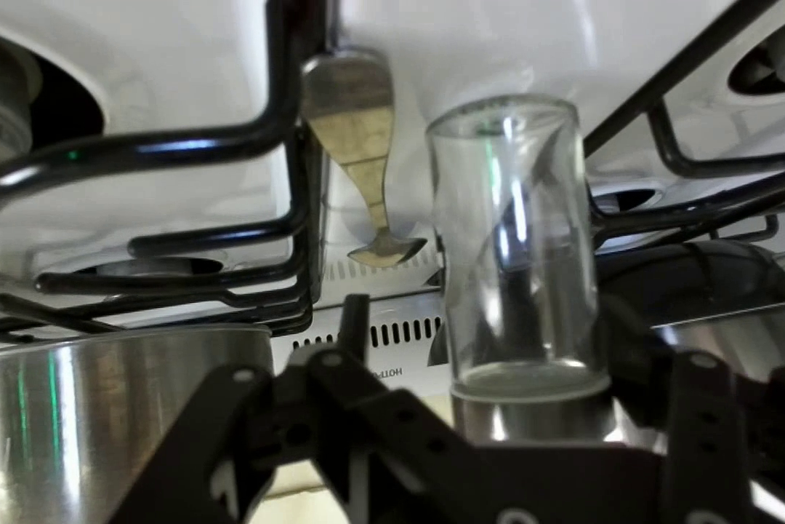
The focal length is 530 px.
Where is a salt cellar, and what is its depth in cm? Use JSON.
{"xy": [517, 248], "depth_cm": 14.8}
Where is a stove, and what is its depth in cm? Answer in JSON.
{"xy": [165, 44], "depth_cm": 13.5}
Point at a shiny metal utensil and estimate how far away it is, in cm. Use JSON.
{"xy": [361, 131], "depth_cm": 14.9}
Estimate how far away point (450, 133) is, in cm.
15.5
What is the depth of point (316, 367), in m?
0.118
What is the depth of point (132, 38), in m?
0.131
